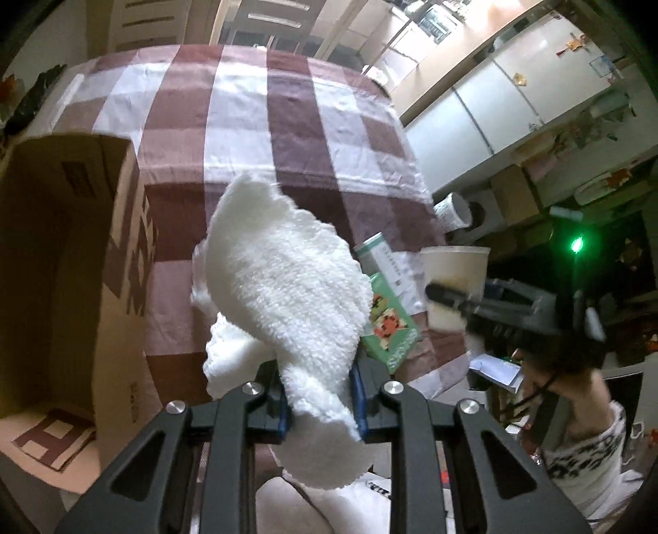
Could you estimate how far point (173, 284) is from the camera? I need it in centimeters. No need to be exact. 25 centimeters
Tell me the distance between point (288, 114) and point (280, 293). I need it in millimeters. 410 millimeters
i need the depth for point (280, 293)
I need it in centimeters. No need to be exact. 10 centimeters
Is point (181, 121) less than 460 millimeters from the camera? yes
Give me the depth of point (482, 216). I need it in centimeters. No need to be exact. 141 centimeters
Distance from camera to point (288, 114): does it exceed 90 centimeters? no
